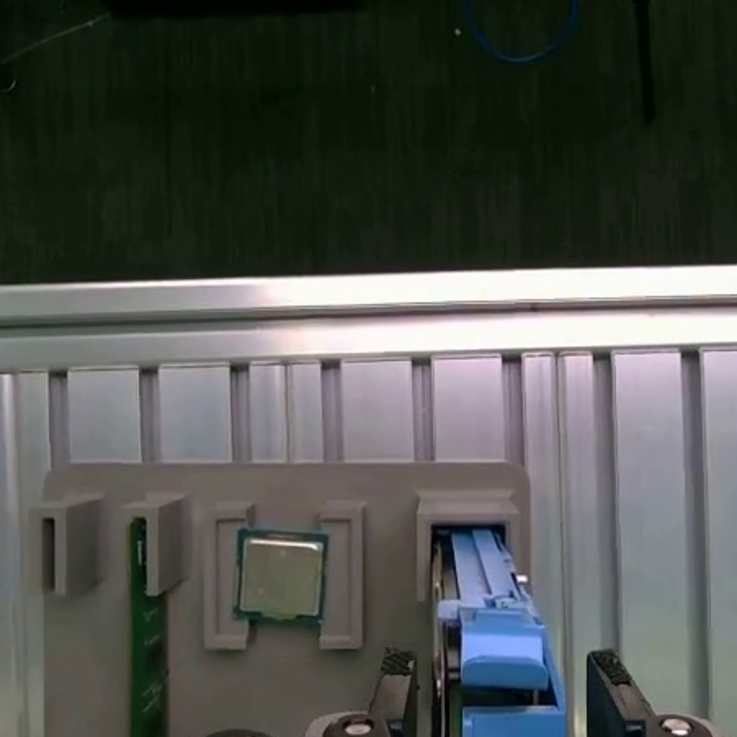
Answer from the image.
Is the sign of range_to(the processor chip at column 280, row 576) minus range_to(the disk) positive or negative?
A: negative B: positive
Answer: B
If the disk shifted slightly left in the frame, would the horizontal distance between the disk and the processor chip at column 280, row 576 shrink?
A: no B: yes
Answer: B
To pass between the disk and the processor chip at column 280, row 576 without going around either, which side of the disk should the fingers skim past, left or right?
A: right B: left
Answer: B
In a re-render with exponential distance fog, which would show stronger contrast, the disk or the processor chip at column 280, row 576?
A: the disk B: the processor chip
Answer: A
